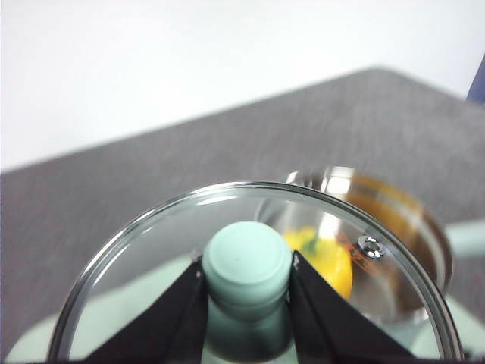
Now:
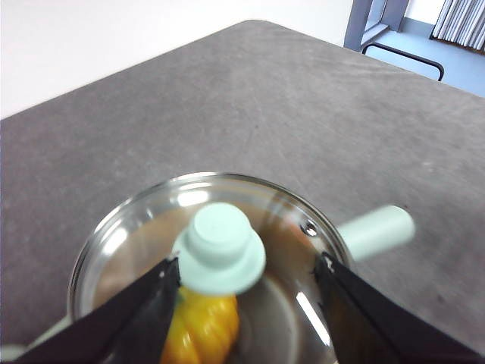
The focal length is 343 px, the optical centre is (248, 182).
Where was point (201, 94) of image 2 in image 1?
[326, 123]
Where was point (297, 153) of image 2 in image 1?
[408, 183]
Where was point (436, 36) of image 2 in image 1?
out of view
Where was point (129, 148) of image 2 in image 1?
[265, 154]
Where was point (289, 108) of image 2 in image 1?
[405, 145]
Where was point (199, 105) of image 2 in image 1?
[323, 131]
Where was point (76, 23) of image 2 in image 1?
[241, 57]
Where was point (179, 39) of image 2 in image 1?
[312, 77]
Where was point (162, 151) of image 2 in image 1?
[290, 161]
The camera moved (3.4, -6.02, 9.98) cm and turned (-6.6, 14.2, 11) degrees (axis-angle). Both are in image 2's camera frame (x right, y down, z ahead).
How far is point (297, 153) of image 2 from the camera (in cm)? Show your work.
Same point in image 1: (408, 183)
Lens distortion: small
With the camera's turn undone = (408, 183) rotated by (6.6, -14.2, -11) degrees = (309, 124)
Disparity in y = 124 - 153 = -29 px
Pixels from centre = 124 - 182 = -58 px
Depth = (focal length * move down - pixels from centre * move ahead) / disparity = (343 * (-6.02) - (-58) * 9.98) / (-29) = (-2064.86 - (-578.84)) / (-29) = -1486.02 / (-29) = 51.2 cm
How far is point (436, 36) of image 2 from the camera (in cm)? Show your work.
Same point in image 1: out of view, so can't triangulate
Estimated depth: about 295.8 cm
